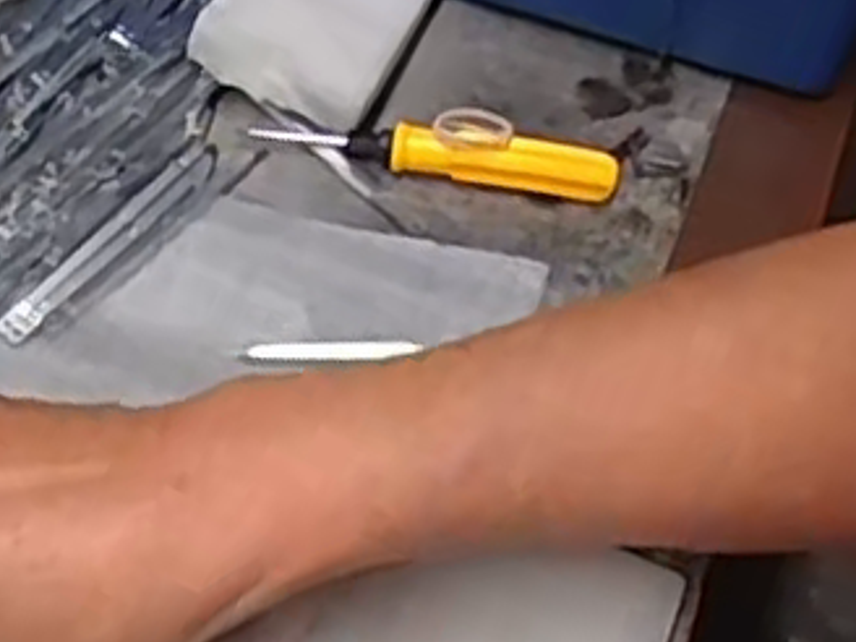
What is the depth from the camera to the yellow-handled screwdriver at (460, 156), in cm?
46.9
